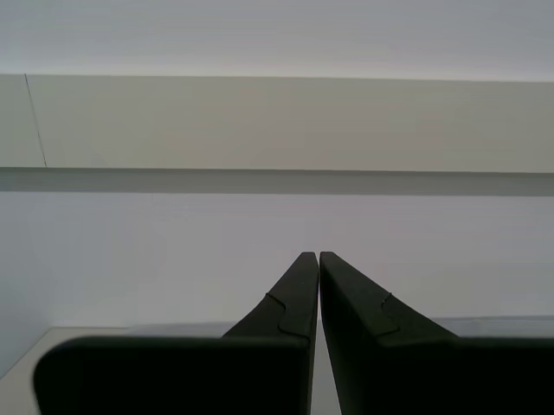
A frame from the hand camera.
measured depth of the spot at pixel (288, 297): 7 centimeters.
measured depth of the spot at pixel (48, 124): 45 centimeters.
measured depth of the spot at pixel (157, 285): 59 centimeters.
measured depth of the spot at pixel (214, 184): 53 centimeters.
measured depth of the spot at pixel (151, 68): 45 centimeters.
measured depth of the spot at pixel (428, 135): 46 centimeters.
